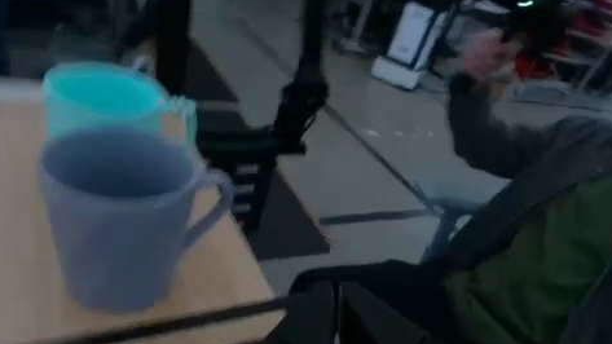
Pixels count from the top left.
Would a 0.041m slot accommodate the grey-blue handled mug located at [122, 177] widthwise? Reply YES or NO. NO.
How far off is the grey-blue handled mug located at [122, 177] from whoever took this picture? The grey-blue handled mug located at [122, 177] sits about 28.2cm away.
